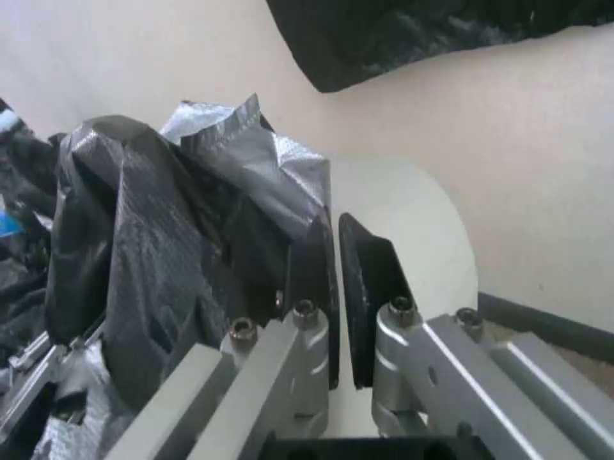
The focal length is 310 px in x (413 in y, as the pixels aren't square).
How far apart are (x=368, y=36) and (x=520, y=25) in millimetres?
135

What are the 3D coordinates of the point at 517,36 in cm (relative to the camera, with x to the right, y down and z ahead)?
(18.9, -13.1, 27.6)

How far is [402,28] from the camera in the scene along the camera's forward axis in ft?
1.011

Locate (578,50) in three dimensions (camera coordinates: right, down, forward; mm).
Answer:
(233, -116, 264)

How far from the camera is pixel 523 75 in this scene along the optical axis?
0.971 ft

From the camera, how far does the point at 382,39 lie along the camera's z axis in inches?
12.60

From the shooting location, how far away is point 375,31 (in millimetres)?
317

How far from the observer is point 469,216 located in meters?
0.433

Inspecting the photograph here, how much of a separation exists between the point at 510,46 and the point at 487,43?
1.9cm

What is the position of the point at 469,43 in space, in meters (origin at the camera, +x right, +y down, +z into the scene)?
(0.156, -0.135, 0.297)

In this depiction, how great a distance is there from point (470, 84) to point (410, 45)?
7.0 cm

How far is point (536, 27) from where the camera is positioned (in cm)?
26.6

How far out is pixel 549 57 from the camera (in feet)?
0.907

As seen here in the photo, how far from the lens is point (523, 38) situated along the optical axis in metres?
0.276

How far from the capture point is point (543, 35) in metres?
0.267
